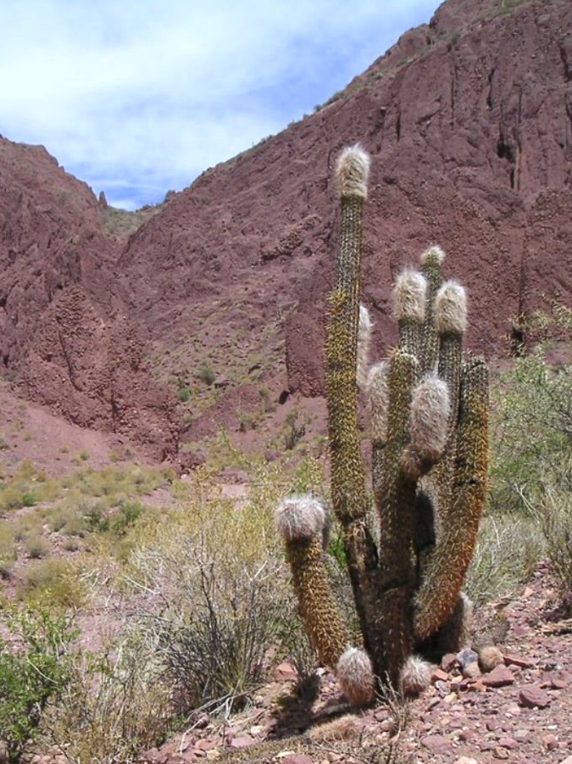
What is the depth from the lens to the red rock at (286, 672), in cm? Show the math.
Opposite edges: (272, 672), (297, 672)
Physical span parallel to the image plane ≈ 21.9 cm
Span in pixels = 297 - 272 = 25 px
Focal length ≈ 920 px
Depth = focal length * physical span / span in pixels = 920 * 21.9 / 25 = 805.9 cm
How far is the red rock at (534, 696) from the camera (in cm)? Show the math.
Opposite edges: (518, 696), (550, 696)
Physical span parallel to the image plane ≈ 20.0 cm
Span in pixels = 550 - 518 = 32 px
Depth = focal length * physical span / span in pixels = 920 * 20.0 / 32 = 575.0 cm
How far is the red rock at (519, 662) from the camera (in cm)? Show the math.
Opposite edges: (504, 659), (535, 664)
Physical span parallel to the image plane ≈ 22.2 cm
Span in pixels = sqrt((535 - 504)^2 + (664 - 659)^2) = 31 px
Depth = focal length * physical span / span in pixels = 920 * 22.2 / 31 = 658.8 cm
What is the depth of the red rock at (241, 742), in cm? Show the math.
Opposite edges: (230, 745), (255, 738)
Physical span parallel to the image plane ≈ 19.2 cm
Span in pixels = sqrt((255 - 230)^2 + (745 - 738)^2) = 26 px
Depth = focal length * physical span / span in pixels = 920 * 19.2 / 26 = 679.4 cm
